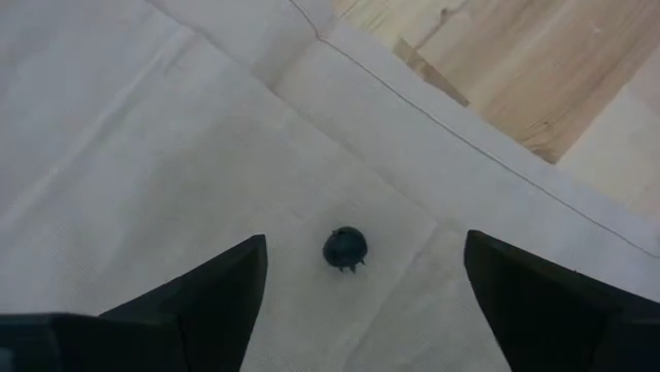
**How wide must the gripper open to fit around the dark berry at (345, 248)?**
~1.6 centimetres

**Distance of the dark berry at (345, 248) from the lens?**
~11.9 centimetres

